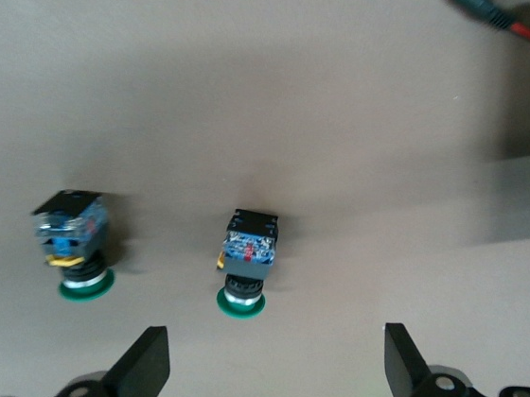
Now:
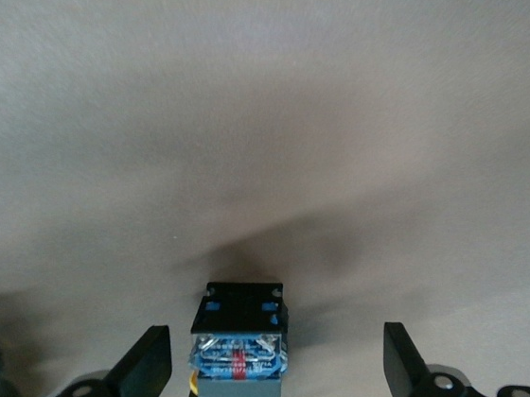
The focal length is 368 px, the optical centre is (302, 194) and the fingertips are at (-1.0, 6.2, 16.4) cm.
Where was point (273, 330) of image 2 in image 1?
[270, 236]
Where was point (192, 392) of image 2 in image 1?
[219, 266]
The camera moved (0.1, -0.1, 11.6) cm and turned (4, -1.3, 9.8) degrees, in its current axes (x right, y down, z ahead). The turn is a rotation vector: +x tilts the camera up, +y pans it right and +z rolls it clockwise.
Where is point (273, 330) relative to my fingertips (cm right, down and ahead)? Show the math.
Same point in image 1: (270, 236)
Lens distortion: small
Corrected for the turn = (270, 236) rotated by (-4, 1.3, -9.8) degrees = (288, 266)
Shift in y = 266 - 330 = -64 px
Pixels from centre = 266 - 194 = 72 px
Depth = (focal length * move down - pixels from centre * move ahead) / shift = (368 * (-0.1) - 72 * 11.6) / (-64) = (-36.8 - 835.2) / (-64) = -872 / (-64) = 13.6 cm
Right of the camera = (x - centre x) * depth / focal length = (273 - 302) * 13.6 / 368 = -1.1 cm
Down from the camera = (y - centre y) * depth / focal length = (330 - 194) * 13.6 / 368 = 5.0 cm
Offset = (right, down, depth) - fingertips = (-1.1, 5.0, 13.6) - (-1.0, 6.2, 16.4) = (-0.1, -1.2, -2.8) cm
Would closing now pinch that exact spot? maybe
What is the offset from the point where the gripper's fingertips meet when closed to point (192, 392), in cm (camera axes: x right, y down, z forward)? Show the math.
Same point in image 1: (219, 266)
Lens distortion: small
Corrected for the turn = (219, 266) rotated by (-4, 1.3, -9.8) degrees = (242, 305)
Shift in y = 305 - 392 = -87 px
Pixels from centre = 305 - 194 = 111 px
Depth = (focal length * move down - pixels from centre * move ahead) / shift = (368 * (-0.1) - 111 * 11.6) / (-87) = (-36.8 - 1287.6) / (-87) = -1324.4 / (-87) = 15.2 cm
Right of the camera ~ -4.6 cm
Down from the camera ~ 8.3 cm
Offset = (right, down, depth) - fingertips = (-4.6, 8.3, 15.2) - (-1.0, 6.2, 16.4) = (-3.6, 2.1, -1.2) cm
Would closing now pinch that exact spot? no
